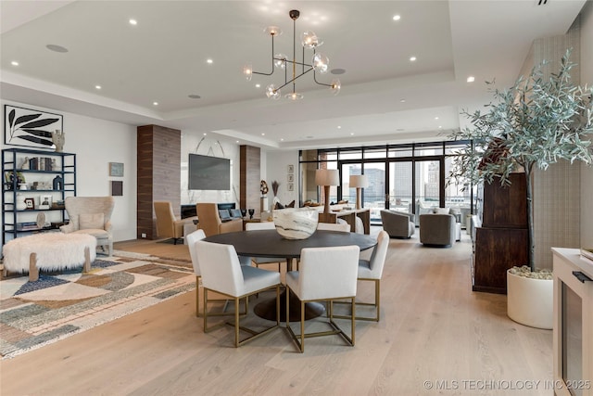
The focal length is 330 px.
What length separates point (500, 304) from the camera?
3.37 meters

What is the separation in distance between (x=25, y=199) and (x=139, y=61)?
3640 mm

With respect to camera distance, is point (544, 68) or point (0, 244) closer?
point (544, 68)

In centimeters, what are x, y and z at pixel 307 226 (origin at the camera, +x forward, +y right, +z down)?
(303, 10, 27)

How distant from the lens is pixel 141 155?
7.77 m

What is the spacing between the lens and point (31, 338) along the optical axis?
254cm

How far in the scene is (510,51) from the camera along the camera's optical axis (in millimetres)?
3637

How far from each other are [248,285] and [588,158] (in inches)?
109

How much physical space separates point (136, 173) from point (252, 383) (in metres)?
7.13

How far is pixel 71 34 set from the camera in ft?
12.3

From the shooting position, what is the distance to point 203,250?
249 centimetres

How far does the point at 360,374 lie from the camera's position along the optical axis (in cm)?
208

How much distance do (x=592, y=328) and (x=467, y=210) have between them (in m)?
10.0

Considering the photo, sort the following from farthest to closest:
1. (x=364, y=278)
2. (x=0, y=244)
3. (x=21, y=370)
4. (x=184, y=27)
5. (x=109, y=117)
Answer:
(x=109, y=117) → (x=0, y=244) → (x=184, y=27) → (x=364, y=278) → (x=21, y=370)

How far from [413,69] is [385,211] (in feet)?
13.0

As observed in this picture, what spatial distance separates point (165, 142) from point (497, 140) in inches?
279

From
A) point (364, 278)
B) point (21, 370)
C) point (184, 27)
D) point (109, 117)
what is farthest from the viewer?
point (109, 117)

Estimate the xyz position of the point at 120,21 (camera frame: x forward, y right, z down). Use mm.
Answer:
(3436, -1842, -1847)

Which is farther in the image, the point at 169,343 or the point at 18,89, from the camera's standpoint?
the point at 18,89

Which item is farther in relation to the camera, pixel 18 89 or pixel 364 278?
pixel 18 89

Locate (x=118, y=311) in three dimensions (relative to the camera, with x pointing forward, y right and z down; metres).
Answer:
(3.13, -1.70, 1.08)

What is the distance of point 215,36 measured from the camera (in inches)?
148

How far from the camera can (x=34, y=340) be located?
8.24 feet
